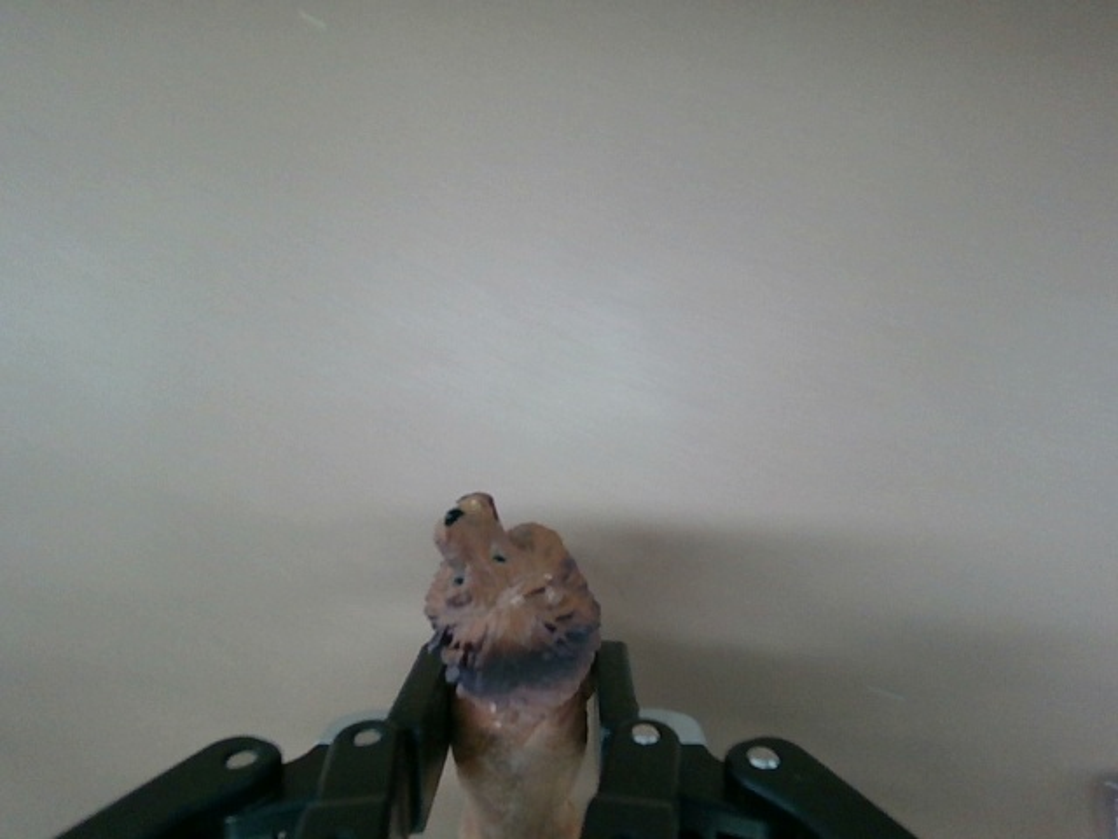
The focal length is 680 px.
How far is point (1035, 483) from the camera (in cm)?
25.3
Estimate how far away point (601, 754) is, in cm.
12.1
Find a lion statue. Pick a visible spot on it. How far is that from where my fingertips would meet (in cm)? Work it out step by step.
Where the fingertips would meet: at (521, 683), depth ≈ 16.4 cm
Lion statue: at (510, 612), depth ≈ 12.0 cm
Forward = object depth - fingertip depth = 12.0 - 16.4 = -4.4 cm
Right of the fingertips ≈ 0.1 cm
Down from the fingertips ≈ -2.9 cm
Straight-line distance = √(forward² + right² + down²) = √((-4.4)² + 0.1² + (-2.9)²) = 5.3 cm
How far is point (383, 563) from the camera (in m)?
0.268
